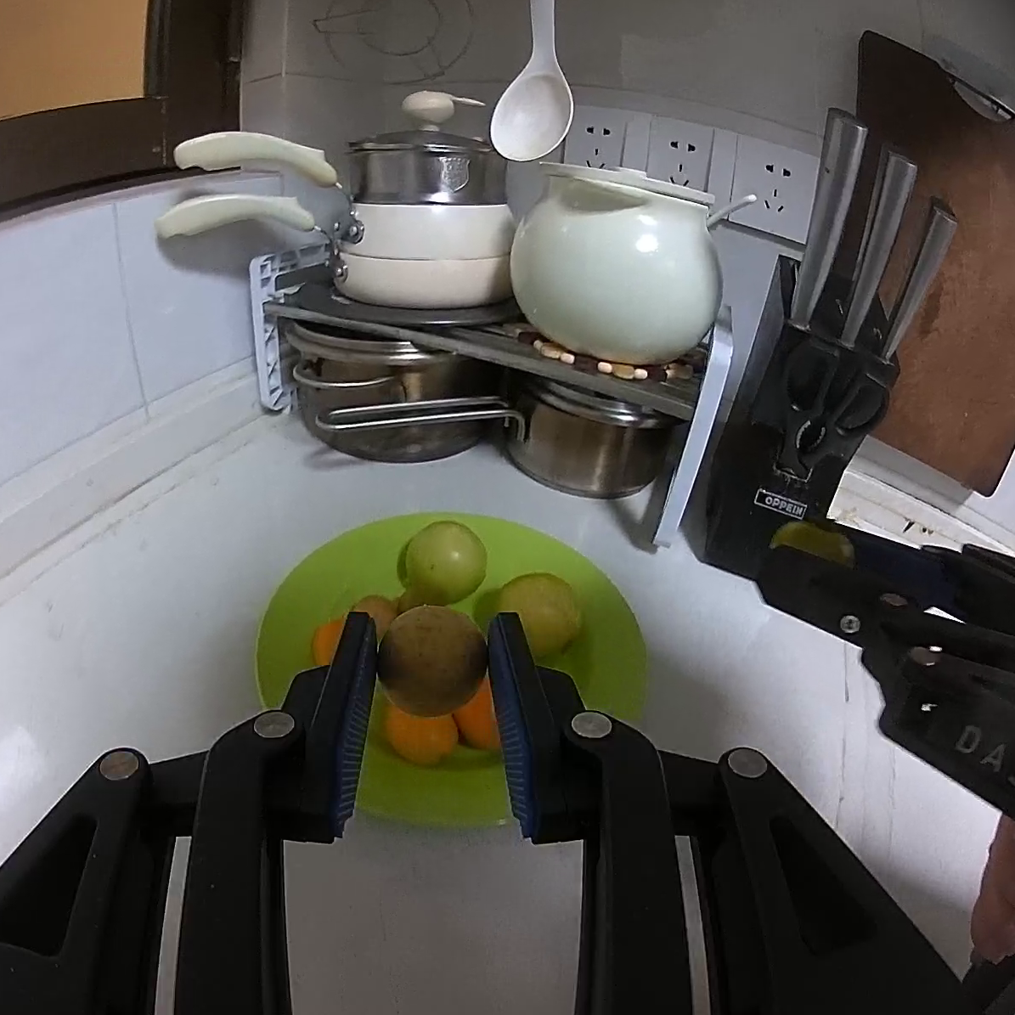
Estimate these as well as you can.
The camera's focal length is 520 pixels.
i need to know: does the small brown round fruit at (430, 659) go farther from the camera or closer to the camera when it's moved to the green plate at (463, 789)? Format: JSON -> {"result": "farther"}
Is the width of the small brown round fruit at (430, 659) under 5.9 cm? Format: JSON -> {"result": true}
